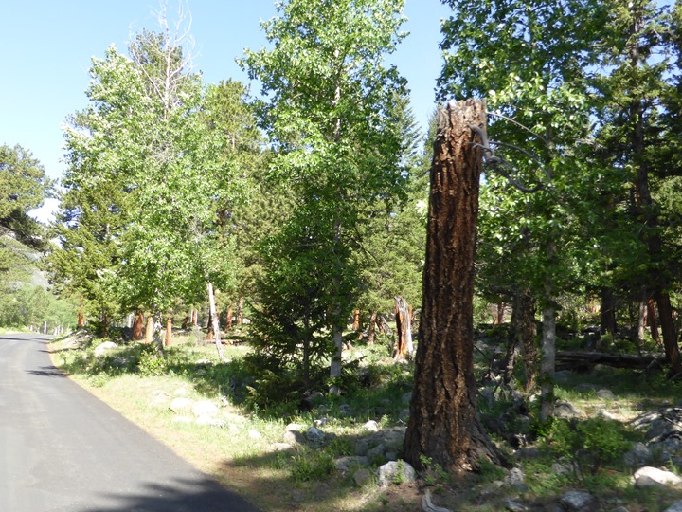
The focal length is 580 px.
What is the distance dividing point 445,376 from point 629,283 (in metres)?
10.3

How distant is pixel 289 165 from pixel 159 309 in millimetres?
9306

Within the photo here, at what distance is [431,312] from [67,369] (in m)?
22.9

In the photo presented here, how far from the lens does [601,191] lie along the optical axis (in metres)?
11.4

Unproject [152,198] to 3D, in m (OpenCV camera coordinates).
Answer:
(-6.65, -2.00, 20.70)

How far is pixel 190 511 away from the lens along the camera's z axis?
22.0 feet

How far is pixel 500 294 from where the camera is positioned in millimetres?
14191

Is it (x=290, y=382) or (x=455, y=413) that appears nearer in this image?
(x=455, y=413)

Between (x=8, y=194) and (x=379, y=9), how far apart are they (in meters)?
43.1

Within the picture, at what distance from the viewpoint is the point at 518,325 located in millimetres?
14970

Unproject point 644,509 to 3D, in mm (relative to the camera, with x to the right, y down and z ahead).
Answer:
(2880, 2404, 5345)

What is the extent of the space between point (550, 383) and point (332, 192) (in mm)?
8018

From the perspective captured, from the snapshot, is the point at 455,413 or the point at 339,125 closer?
the point at 455,413

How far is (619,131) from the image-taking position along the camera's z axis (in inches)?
633

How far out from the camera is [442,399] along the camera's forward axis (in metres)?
7.77

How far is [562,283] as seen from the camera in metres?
10.3

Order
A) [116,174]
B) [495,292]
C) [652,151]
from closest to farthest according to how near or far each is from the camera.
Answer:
1. [495,292]
2. [652,151]
3. [116,174]

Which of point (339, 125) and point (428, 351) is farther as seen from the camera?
point (339, 125)

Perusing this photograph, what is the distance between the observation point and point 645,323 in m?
34.2

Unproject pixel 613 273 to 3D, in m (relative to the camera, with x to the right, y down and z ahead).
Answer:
(7.19, 0.48, 15.27)

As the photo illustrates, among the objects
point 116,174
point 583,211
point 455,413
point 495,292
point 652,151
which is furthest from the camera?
point 116,174

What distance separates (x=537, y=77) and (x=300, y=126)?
6448mm

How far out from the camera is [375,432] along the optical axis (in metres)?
10.3
